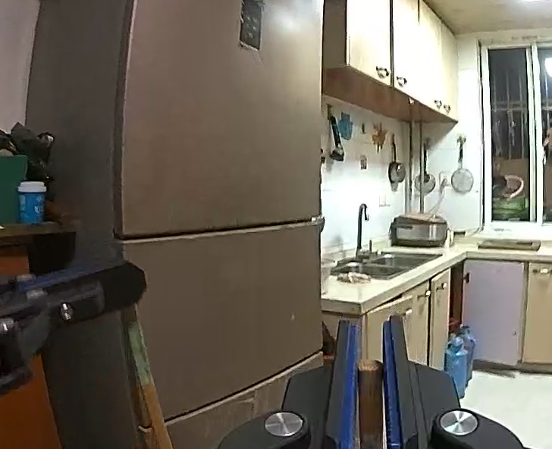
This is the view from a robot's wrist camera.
What's the camera depth reading for the spot at <276, 381>? Round it. Reply in plain English.
=> Roughly 105cm from the viewpoint.
Is the spot at <261, 55> nearer the camera than the spot at <352, 72> is?
=> yes
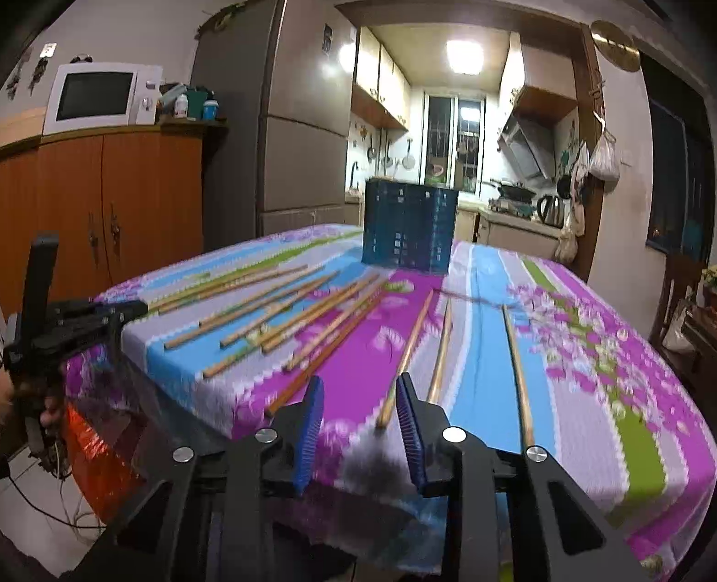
What's the camera depth reading for the spot at <301, 382>? Round it. Reply in plain English.
=> Roughly 17cm from the viewpoint.
Is the spot at <475, 92> nearer the camera than the spot at <509, 335> is?
=> no
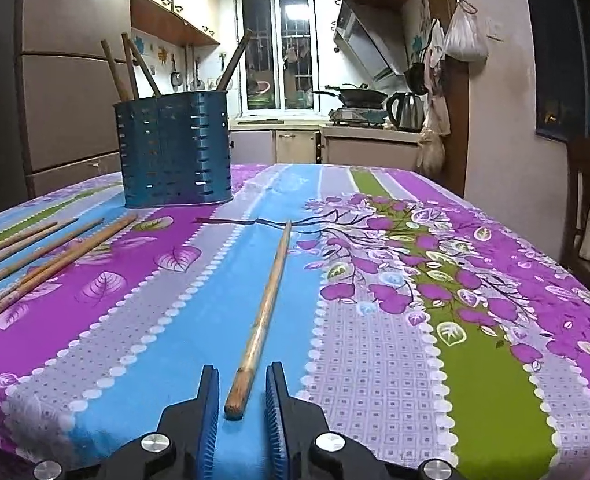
What's the camera depth reading for the spot at <298, 284>? Round it. Reply in plain English.
=> Roughly 21cm from the viewpoint.
Is the spot at <421, 112> nearer the camera than the spot at <85, 268> is?
=> no
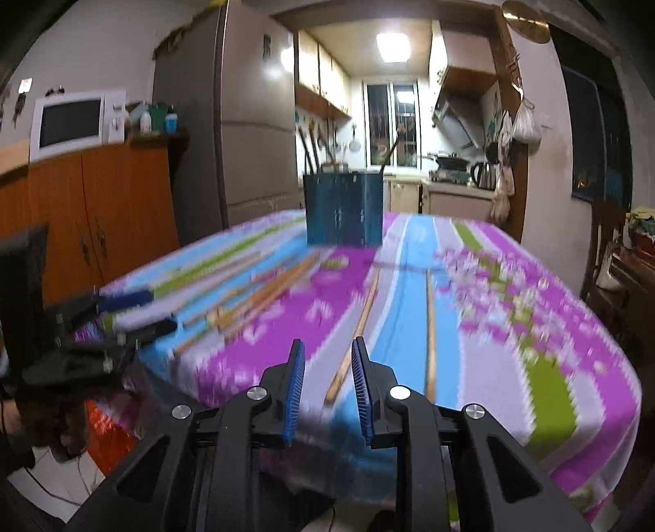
What's the camera depth reading for the spot at <342, 115>? Round it. Reply in plain English.
=> Roughly 280cm from the viewpoint.
Is the spot at <357, 467> nearer the camera than the spot at <179, 424> is?
=> no
